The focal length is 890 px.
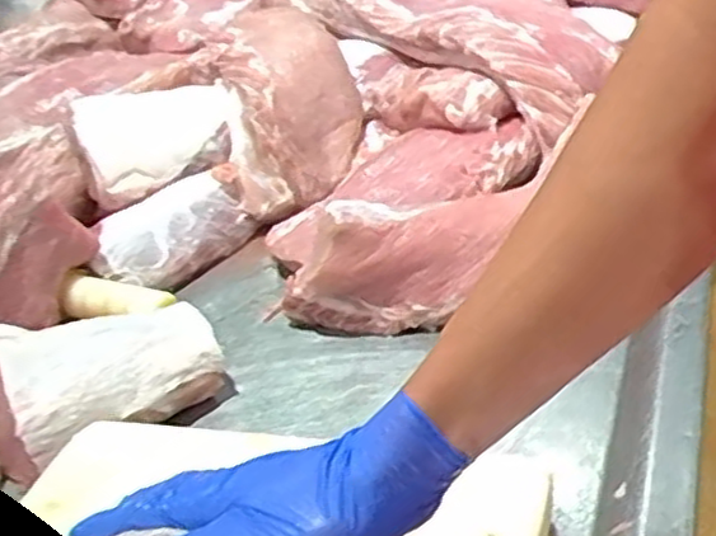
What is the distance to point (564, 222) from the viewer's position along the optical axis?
33.8 cm

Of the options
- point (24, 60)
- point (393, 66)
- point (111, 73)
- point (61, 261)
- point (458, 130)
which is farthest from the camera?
point (24, 60)

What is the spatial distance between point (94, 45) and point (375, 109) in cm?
46.2

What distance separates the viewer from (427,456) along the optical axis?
35.5 centimetres

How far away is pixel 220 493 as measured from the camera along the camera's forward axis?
1.270ft

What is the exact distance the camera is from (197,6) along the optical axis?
110.3 cm

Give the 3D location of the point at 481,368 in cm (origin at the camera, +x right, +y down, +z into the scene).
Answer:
(4.8, 3.9, 34.5)

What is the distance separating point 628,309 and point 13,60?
952 mm

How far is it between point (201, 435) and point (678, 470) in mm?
286

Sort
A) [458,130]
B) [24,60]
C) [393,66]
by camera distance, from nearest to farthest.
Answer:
[458,130], [393,66], [24,60]

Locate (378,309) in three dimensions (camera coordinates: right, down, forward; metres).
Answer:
(0.015, 0.031, 0.655)

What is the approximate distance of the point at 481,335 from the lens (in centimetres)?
34.5

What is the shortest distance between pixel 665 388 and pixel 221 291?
383mm

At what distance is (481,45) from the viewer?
0.82 m

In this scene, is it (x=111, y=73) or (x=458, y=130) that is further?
(x=111, y=73)

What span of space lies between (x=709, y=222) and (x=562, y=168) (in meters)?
0.06

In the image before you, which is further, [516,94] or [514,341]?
[516,94]

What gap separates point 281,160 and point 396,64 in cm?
16.2

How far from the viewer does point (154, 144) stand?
0.83 m

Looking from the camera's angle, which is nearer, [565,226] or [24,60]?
[565,226]

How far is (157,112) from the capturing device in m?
0.89

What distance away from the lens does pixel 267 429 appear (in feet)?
1.94

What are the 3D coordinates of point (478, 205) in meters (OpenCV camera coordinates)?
(0.090, -0.047, 0.662)
